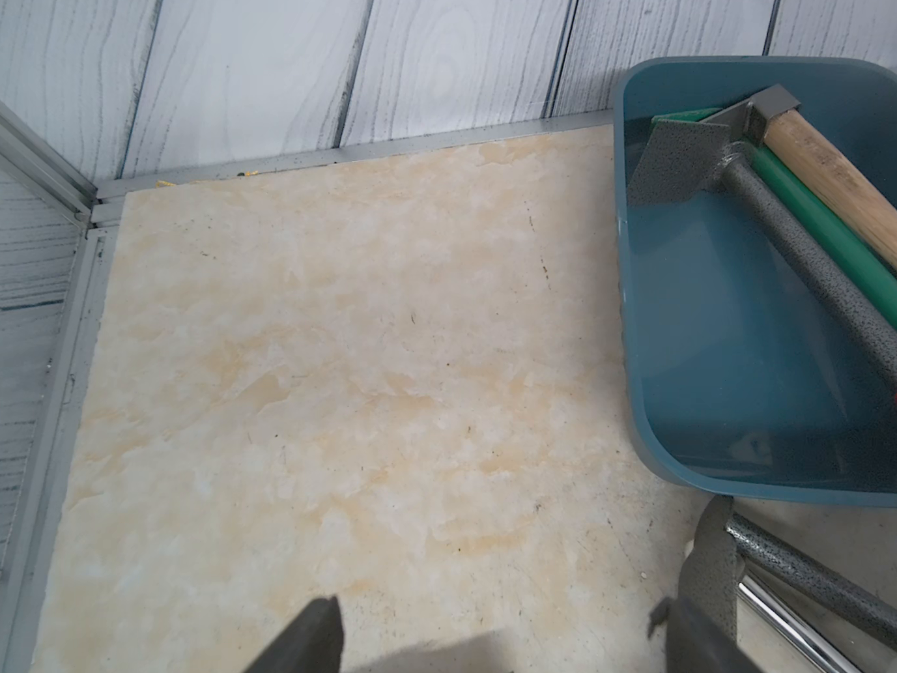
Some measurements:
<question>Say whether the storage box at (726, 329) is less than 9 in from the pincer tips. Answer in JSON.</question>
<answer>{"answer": false}</answer>
